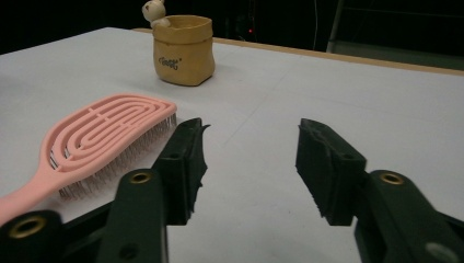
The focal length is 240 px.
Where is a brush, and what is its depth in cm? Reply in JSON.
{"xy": [94, 141], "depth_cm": 17.9}
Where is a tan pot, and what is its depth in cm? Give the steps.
Location: (183, 44)
Opposite edges: (153, 50), (211, 50)
Span in pixels = 211 − 153 = 58 px
True span ≈ 7.7 cm
Distance from the camera = focal length × true span / span in pixels = 240 × 7.7 / 58 = 31.9 cm
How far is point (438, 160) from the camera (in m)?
0.20
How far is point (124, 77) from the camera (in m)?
0.36
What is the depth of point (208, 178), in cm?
19.0
